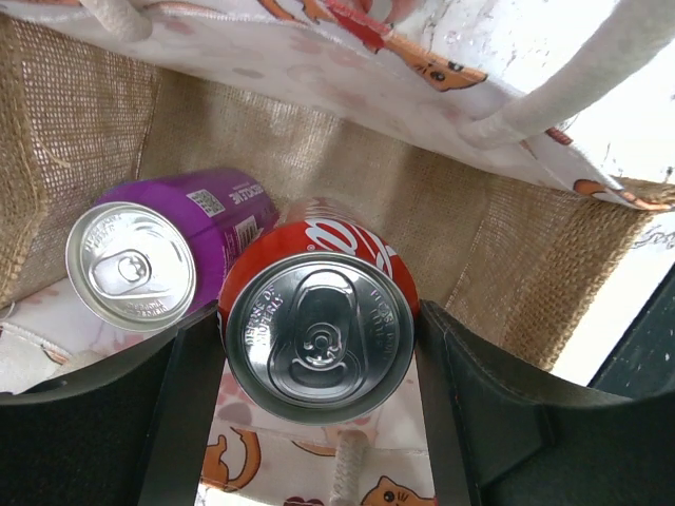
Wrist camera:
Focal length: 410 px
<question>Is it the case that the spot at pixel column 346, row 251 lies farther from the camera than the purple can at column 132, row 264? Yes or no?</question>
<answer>no</answer>
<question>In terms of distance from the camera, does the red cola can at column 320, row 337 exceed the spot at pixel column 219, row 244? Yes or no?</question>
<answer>no</answer>
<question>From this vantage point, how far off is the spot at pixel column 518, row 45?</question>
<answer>23.4 cm</answer>
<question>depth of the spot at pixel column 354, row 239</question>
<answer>12.4 cm</answer>
